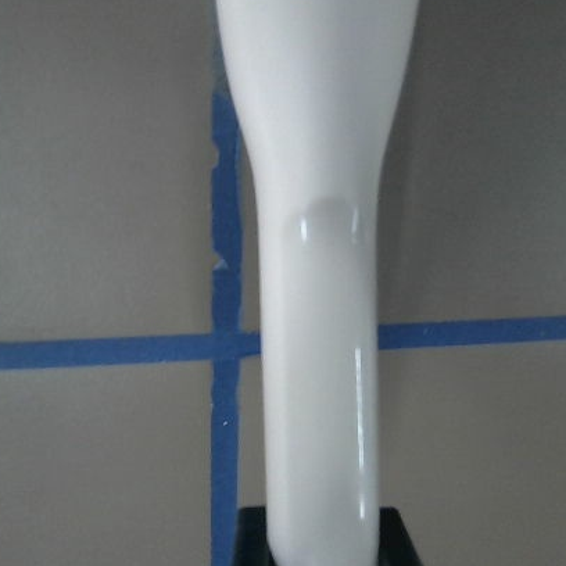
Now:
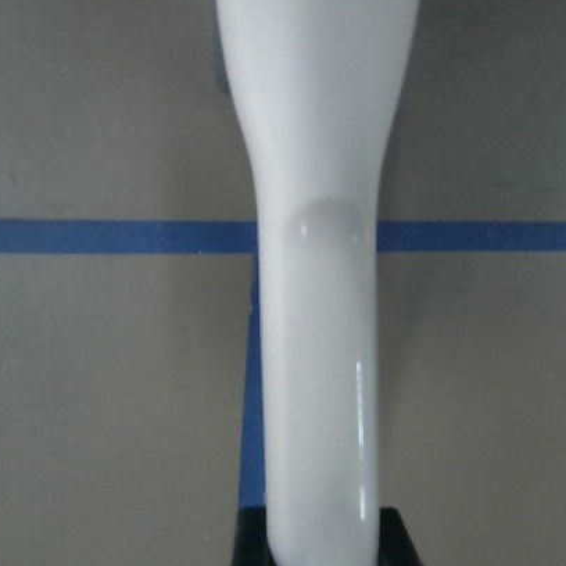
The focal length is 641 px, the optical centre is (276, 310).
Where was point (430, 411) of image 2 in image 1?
[385, 487]
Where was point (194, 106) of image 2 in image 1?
[152, 242]
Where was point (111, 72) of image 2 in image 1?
[78, 219]
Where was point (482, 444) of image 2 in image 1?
[436, 515]
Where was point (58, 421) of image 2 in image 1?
[44, 509]
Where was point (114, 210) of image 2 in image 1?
[86, 330]
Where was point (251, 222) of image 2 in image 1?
[209, 334]
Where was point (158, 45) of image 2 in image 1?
[118, 195]
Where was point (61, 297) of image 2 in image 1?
[42, 405]
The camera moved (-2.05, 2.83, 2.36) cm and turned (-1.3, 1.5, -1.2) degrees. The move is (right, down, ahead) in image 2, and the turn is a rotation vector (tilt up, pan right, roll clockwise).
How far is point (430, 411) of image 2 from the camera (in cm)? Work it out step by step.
Match in image 1: (385, 487)
Lens distortion: small
Corrected for the turn = (385, 487) rotated by (1.3, -1.5, 1.2) degrees = (364, 473)
Parallax in x = 364 - 430 = -66 px
Pixels from centre = 364 - 276 = 88 px
Depth = (focal length * move right - pixels from centre * move ahead) / parallax = (641 * (-2.05) - 88 * 2.36) / (-66) = (-1314.05 - 207.68) / (-66) = -1521.73 / (-66) = 23.1 cm
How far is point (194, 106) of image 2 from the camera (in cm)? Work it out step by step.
Match in image 1: (152, 242)
Lens distortion: small
Corrected for the turn = (152, 242) rotated by (1.3, -1.5, 1.2) degrees = (136, 224)
Parallax in y = 224 - 106 = 118 px
Pixels from centre = 224 - 310 = -86 px
Depth = (focal length * move down - pixels from centre * move ahead) / parallax = (641 * 2.83 - (-86) * 2.36) / 118 = (1814.03 - (-202.96)) / 118 = 2016.99 / 118 = 17.1 cm
